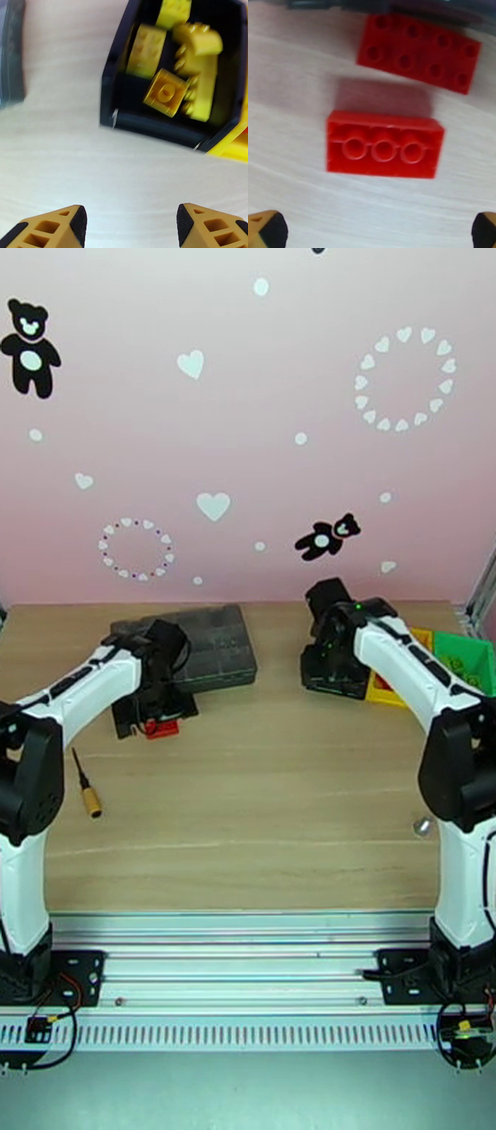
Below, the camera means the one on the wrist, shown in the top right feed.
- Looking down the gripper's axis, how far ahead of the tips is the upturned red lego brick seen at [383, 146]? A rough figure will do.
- ~5 centimetres.
